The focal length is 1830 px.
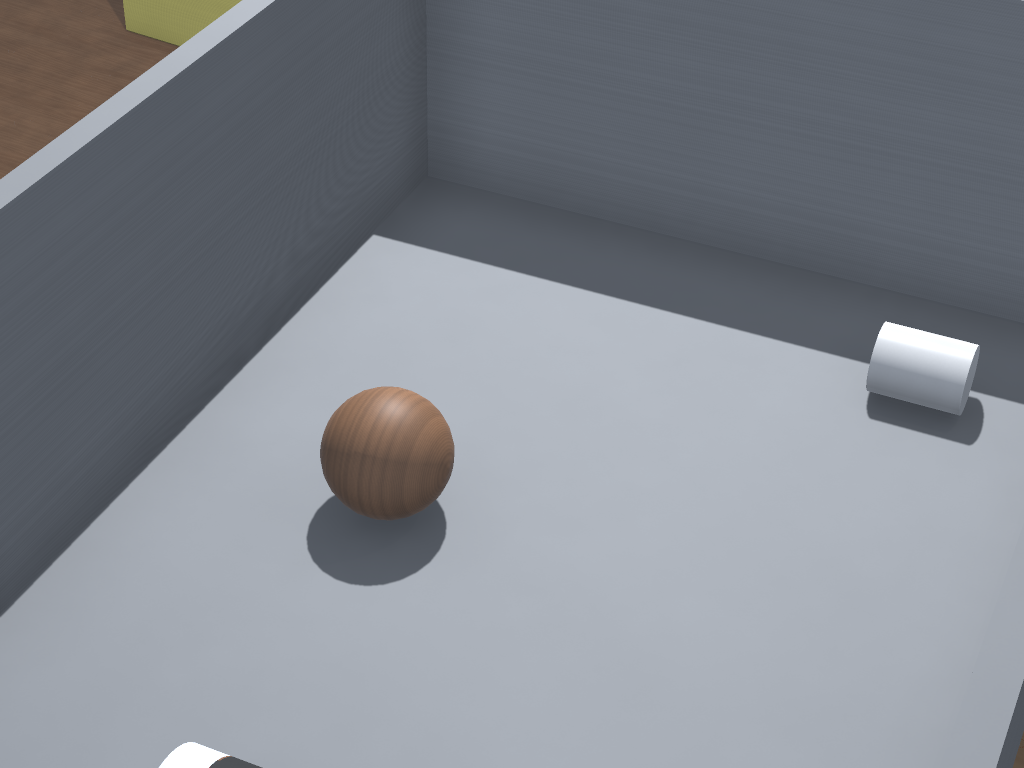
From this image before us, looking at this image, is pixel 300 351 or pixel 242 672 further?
pixel 300 351

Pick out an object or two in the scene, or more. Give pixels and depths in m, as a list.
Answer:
- ball [387,453]: 0.747 m

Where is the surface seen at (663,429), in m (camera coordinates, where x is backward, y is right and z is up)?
(-0.838, 0.069, -0.021)

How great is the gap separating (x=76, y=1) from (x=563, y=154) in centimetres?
239.7

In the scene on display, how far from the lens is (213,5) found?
2947 millimetres

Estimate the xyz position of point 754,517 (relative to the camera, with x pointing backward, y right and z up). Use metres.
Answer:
(-0.789, 0.105, -0.058)

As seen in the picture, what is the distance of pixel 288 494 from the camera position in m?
0.80

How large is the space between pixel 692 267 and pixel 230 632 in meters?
0.34

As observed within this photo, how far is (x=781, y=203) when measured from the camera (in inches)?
36.71

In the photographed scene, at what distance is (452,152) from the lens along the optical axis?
1.00 m

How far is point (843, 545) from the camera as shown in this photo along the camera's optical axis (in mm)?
776

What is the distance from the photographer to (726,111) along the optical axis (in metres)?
0.92

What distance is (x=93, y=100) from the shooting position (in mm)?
2884

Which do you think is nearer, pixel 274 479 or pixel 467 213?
pixel 274 479

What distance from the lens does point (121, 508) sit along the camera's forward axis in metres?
0.79

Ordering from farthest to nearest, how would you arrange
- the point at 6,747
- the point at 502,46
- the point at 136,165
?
the point at 502,46, the point at 136,165, the point at 6,747

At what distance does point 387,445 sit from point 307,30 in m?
0.22

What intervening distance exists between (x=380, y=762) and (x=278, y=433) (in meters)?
0.20
